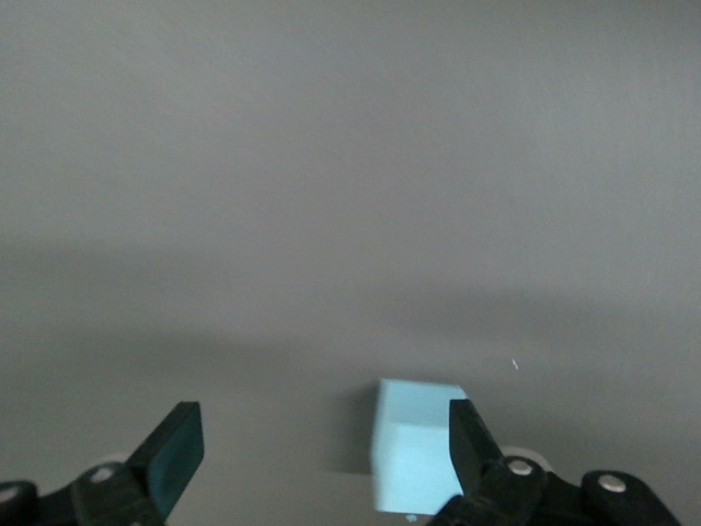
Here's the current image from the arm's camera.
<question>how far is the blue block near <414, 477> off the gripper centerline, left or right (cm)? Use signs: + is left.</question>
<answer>-4.9</answer>
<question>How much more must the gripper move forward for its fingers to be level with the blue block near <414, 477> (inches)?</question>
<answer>3.8</answer>
